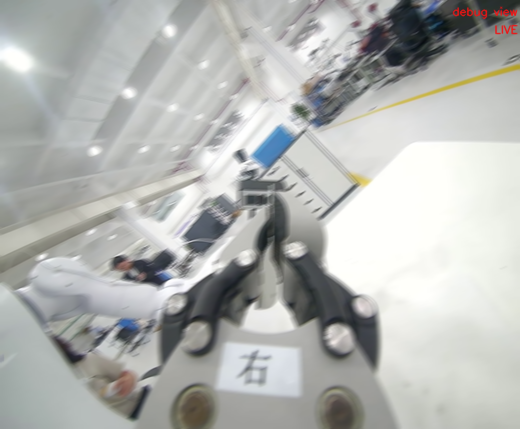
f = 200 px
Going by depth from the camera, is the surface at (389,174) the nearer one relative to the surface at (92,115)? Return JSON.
{"value": true}
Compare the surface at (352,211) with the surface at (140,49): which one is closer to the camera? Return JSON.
{"value": "surface at (352,211)"}
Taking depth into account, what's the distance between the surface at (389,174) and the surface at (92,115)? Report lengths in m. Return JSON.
{"value_m": 4.20}
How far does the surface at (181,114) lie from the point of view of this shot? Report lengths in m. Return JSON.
{"value_m": 4.82}
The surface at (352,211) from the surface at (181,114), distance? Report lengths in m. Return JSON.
{"value_m": 5.38}
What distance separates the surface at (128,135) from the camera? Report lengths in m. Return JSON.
{"value_m": 3.86}
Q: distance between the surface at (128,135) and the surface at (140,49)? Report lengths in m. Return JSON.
{"value_m": 1.70}
